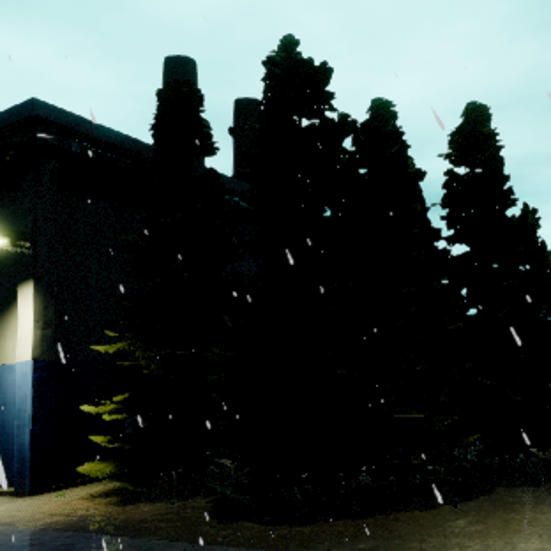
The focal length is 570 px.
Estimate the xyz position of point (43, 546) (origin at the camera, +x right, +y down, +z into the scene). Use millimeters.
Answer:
(-5396, 6607, 14909)

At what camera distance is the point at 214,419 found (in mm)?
22998

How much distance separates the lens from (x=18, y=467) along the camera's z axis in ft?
79.8

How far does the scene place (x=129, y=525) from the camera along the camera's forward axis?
663 inches

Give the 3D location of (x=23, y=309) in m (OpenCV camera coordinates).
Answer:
(-9.75, 1.45, 25.40)

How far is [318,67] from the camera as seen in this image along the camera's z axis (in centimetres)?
2024

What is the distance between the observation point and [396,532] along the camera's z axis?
12.9 metres

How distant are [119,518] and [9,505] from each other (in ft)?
21.2

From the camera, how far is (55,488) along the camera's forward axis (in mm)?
24602

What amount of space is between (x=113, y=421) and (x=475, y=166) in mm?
19672

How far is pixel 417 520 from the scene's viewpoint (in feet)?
45.0

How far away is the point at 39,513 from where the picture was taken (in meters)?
20.2

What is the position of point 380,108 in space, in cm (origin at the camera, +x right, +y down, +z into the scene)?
(391, -596, 2003)

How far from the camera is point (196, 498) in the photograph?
1973 centimetres
